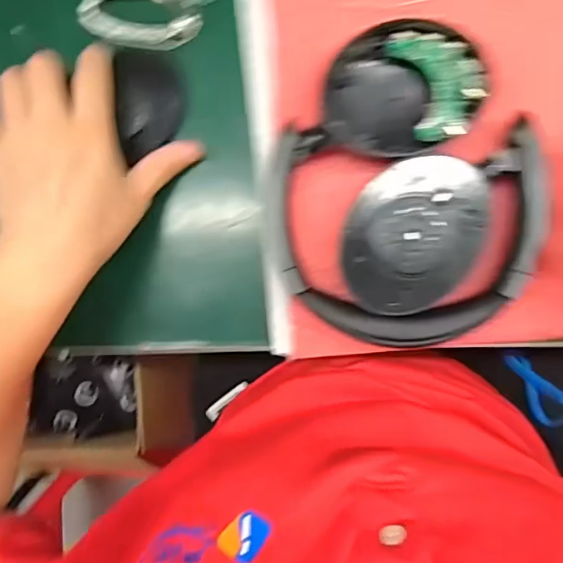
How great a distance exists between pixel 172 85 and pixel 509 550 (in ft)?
1.05

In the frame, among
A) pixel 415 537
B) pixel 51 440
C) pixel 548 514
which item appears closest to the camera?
pixel 415 537

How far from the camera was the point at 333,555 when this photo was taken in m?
0.24

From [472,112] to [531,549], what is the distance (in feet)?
0.74

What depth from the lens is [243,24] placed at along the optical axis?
324 millimetres

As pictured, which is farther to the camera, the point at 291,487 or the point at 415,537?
the point at 291,487

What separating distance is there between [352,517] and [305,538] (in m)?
0.03

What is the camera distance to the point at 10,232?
10.59 inches

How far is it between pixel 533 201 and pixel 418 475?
0.16 meters

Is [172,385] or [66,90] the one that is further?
[172,385]

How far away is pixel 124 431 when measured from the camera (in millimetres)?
862

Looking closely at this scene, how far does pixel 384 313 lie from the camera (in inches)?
11.76

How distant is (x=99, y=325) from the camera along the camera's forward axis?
34.1cm

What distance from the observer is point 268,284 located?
324 millimetres

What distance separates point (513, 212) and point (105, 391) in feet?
2.41

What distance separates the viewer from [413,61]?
301mm

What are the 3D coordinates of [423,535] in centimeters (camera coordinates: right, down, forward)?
(6.8, 12.3, 25.4)

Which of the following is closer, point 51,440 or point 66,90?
point 66,90

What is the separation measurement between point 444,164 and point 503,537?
0.629 ft

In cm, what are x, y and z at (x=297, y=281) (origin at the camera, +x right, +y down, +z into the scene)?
(0.8, 0.1, 29.8)

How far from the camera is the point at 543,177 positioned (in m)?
0.29

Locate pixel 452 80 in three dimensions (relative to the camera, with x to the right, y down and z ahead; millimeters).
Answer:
(93, -110, 298)

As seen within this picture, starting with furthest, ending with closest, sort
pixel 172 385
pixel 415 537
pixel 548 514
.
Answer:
pixel 172 385 > pixel 548 514 > pixel 415 537
